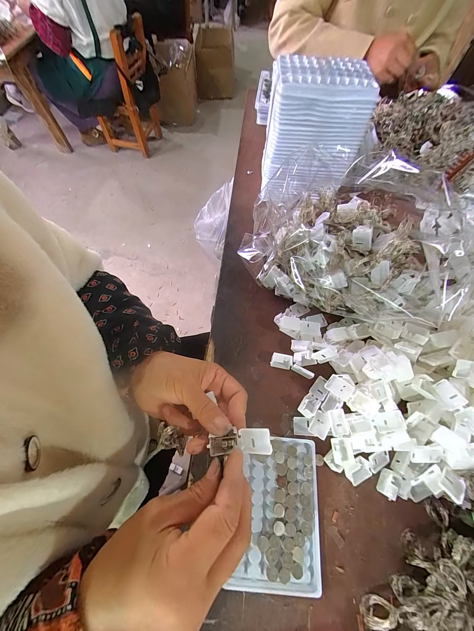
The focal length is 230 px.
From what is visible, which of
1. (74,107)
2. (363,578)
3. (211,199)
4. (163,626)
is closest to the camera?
(163,626)

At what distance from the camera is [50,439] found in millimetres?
197

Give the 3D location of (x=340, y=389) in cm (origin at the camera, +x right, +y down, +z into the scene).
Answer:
(11.6, 8.4, 26.4)

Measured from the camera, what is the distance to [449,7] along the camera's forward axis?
56.1cm

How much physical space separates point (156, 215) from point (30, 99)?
94.3cm

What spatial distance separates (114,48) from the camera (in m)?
1.123

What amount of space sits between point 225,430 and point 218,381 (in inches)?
2.22

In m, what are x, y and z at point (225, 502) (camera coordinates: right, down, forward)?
(-0.008, 0.125, 0.157)

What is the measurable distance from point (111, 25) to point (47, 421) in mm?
1712

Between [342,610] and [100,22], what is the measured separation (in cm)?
192.7

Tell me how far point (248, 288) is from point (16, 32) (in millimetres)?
1871

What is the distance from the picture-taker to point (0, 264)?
16.0 centimetres

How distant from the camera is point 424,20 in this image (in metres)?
0.558

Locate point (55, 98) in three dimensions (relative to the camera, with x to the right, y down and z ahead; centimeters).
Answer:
(-106.6, -127.8, 137.9)

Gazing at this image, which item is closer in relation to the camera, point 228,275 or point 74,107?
point 228,275

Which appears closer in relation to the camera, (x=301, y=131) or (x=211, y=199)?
(x=301, y=131)

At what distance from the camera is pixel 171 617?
128mm

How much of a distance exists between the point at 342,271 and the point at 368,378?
126mm

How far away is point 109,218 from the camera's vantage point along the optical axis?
137.9 cm

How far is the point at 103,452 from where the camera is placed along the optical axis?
220mm

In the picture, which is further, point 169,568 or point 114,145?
point 114,145

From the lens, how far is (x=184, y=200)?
4.702 feet

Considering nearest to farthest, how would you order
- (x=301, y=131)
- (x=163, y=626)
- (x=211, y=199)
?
1. (x=163, y=626)
2. (x=301, y=131)
3. (x=211, y=199)
